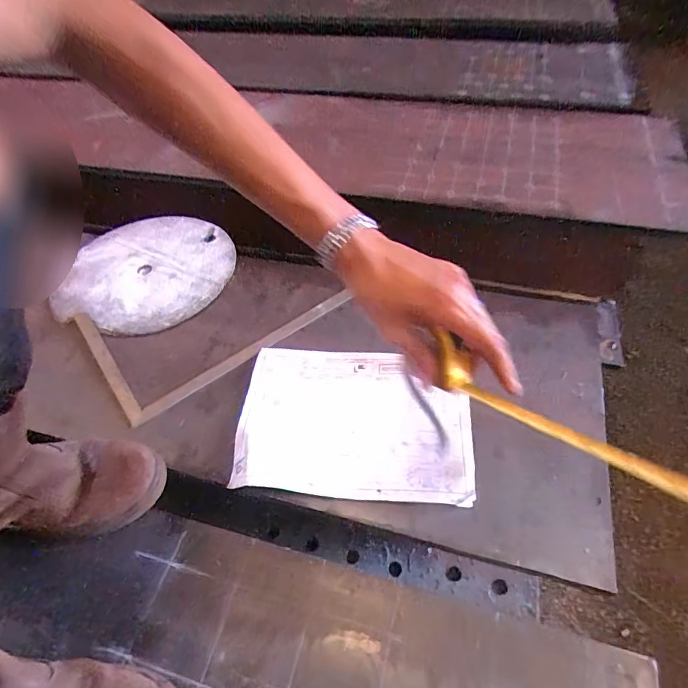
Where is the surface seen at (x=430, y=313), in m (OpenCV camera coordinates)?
(0.065, -0.023, 0.338)

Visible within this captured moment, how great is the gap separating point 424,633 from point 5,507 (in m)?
0.434

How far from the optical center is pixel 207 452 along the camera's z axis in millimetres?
569

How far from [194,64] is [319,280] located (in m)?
0.496

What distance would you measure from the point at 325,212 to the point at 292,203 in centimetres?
2.5

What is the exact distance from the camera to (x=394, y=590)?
0.448 meters

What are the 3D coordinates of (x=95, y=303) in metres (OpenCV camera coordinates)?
(-0.418, -0.069, 0.750)

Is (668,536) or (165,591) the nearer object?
(165,591)

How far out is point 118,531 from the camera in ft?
1.623

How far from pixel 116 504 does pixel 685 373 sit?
1767mm

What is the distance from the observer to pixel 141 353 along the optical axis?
0.684 metres

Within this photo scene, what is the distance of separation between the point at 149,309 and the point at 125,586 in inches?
16.57

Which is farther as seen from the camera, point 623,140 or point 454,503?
point 623,140

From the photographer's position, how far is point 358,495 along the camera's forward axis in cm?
51.9

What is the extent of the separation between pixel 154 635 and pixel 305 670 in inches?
6.12

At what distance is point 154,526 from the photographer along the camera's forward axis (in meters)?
0.498

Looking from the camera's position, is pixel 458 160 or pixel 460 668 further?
pixel 458 160

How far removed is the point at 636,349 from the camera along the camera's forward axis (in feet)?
5.369

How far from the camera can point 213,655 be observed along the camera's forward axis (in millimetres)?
426

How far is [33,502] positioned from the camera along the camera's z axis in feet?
1.510

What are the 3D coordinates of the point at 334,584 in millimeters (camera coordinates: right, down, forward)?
(-10, 243, 452)

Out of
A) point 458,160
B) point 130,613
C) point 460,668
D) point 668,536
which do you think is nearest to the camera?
point 460,668

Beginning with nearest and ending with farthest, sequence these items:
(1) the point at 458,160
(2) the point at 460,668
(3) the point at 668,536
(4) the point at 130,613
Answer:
(2) the point at 460,668 < (4) the point at 130,613 < (1) the point at 458,160 < (3) the point at 668,536
